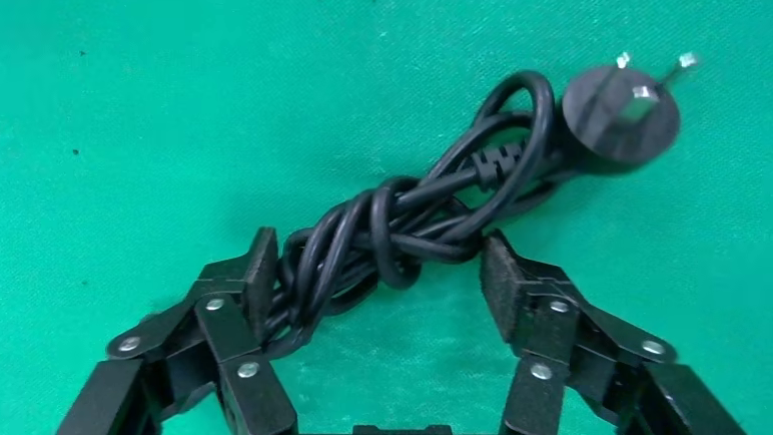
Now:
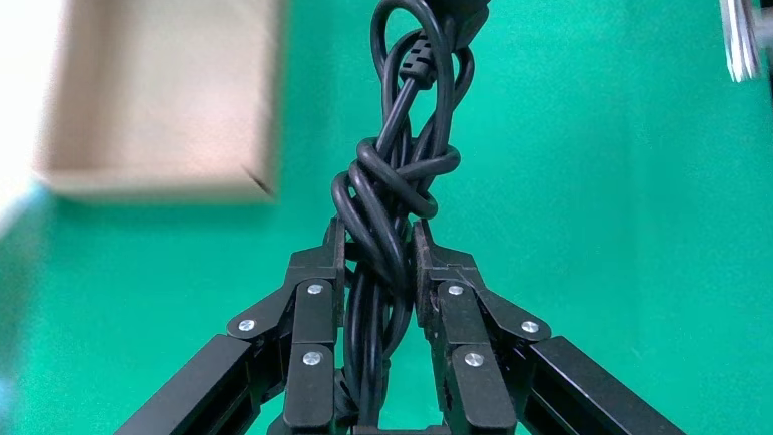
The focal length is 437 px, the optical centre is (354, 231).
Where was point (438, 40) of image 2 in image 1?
moved
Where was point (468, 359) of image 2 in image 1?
on the gripper
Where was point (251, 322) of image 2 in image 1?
on the gripper
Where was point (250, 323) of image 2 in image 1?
on the gripper
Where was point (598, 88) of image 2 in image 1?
out of view
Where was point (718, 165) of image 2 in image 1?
out of view
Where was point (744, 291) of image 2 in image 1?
out of view
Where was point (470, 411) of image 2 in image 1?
on the gripper
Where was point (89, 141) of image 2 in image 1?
out of view
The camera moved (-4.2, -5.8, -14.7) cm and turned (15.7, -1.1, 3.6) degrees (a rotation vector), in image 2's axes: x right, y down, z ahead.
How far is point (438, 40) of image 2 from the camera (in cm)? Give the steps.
In image 1: it moved, so can't triangulate
Depth by eye ≈ 14.2 cm
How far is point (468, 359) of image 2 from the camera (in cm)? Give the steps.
In image 1: it moves with the camera, so can't triangulate
Depth by eye ≈ 9.4 cm
